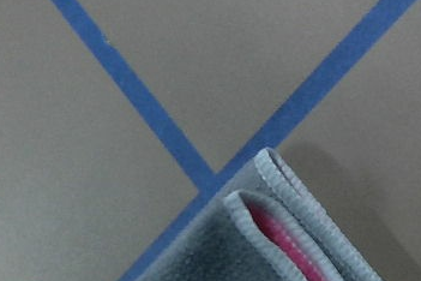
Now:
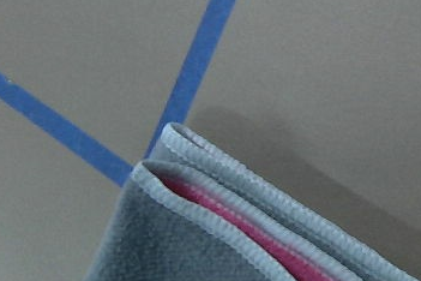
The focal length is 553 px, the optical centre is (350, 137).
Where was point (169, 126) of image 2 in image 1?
[266, 152]
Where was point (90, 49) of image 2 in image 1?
[201, 43]
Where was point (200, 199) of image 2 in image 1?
[278, 237]
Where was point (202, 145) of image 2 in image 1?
[290, 179]
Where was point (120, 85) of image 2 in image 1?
[222, 89]
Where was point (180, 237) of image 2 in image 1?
[252, 264]
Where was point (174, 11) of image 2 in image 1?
[299, 40]
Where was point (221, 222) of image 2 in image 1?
[293, 269]
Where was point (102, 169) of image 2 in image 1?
[179, 160]
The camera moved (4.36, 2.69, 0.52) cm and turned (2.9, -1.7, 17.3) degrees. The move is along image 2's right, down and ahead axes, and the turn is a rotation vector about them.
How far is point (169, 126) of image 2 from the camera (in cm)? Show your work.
Match in image 1: (266, 152)
Lens distortion: small
With the camera's turn undone = (266, 152) rotated by (-2.9, 1.7, -17.3) degrees = (295, 201)
Shift in x = 295 − 169 = 126 px
Pixels from centre = 295 − 350 = -55 px
Depth = (focal length × move right − pixels from centre × move ahead) ÷ shift = (553 × 4.36 − (-55) × 0.52) ÷ 126 = (2411.08 − (-28.6)) ÷ 126 = 2439.68 ÷ 126 = 19.4 cm
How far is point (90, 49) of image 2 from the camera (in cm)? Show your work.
Match in image 1: (201, 43)
Lens distortion: small
With the camera's turn undone = (201, 43) rotated by (-2.9, 1.7, -17.3) degrees = (202, 117)
Shift in x = 202 − 90 = 112 px
Pixels from centre = 202 − 350 = -148 px
Depth = (focal length × move right − pixels from centre × move ahead) ÷ shift = (553 × 4.36 − (-148) × 0.52) ÷ 112 = (2411.08 − (-76.96)) ÷ 112 = 2488.04 ÷ 112 = 22.2 cm
